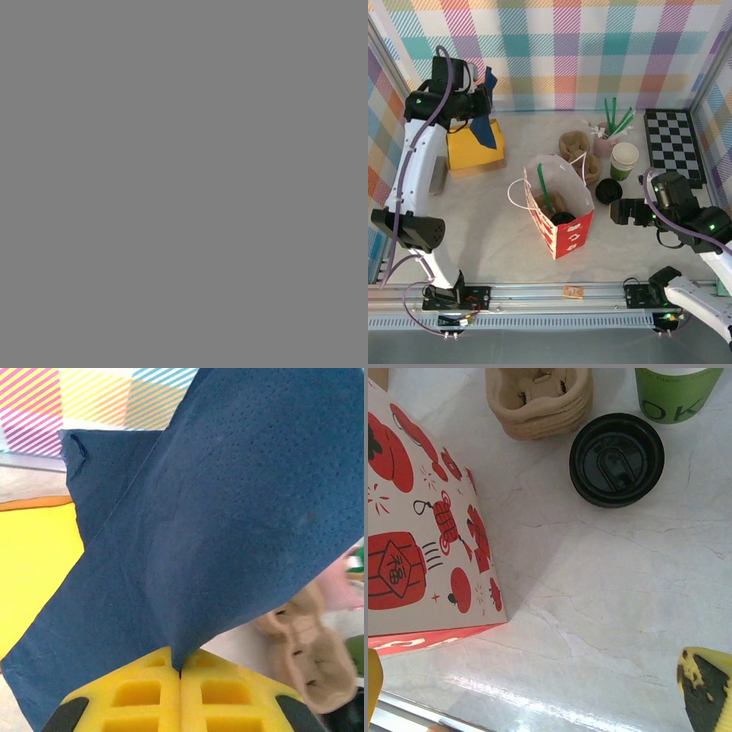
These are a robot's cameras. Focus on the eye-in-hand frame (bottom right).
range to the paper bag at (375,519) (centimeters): 15.8
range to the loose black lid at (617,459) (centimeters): 31.6
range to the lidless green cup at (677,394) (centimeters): 27.1
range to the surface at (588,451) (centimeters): 31.5
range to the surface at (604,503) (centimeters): 30.5
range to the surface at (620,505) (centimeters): 30.3
